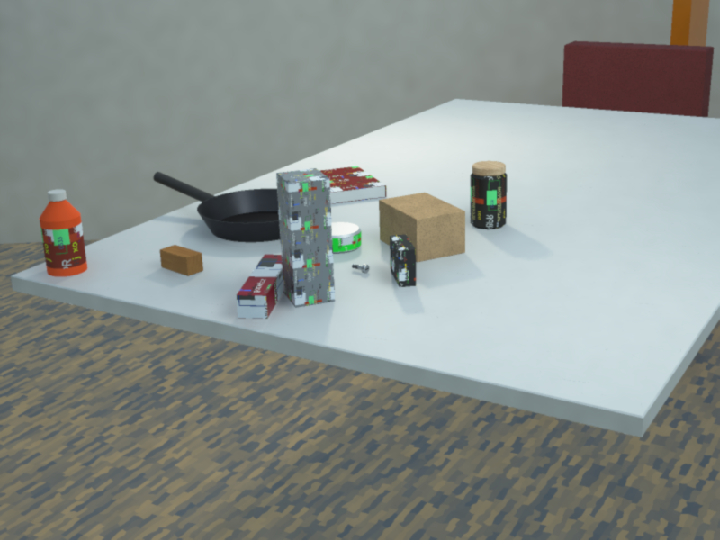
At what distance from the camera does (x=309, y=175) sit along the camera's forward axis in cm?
155.4

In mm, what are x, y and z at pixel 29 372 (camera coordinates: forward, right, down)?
(3544, -1161, 359)

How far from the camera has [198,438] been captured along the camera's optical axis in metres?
3.06

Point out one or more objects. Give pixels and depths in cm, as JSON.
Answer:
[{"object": "block", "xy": [181, 260], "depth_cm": 173.8}, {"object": "bottle", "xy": [62, 237], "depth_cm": 173.3}]

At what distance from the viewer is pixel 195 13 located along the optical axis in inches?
180.72

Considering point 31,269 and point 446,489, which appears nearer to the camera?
point 31,269

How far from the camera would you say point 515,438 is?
299.9 cm

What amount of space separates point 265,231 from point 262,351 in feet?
5.93

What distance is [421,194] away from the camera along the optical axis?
1.88 meters

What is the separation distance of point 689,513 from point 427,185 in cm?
114.0

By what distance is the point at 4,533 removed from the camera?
2.63 metres

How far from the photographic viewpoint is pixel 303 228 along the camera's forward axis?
154.8 cm

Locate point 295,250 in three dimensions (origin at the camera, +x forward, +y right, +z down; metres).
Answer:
(1.555, -0.099, -0.030)

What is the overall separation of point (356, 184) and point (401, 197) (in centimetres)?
30.9

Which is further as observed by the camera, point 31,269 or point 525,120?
point 525,120

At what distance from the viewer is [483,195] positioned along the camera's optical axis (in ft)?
6.23

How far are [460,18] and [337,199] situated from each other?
275.3 centimetres

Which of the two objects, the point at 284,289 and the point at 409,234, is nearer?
the point at 284,289
